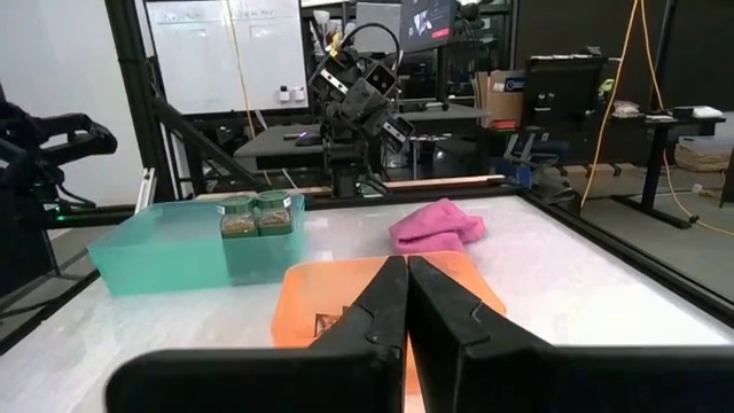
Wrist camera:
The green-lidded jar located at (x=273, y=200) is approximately 3.8 cm in width.
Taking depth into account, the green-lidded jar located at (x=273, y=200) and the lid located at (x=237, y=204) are 4.3 cm apart.
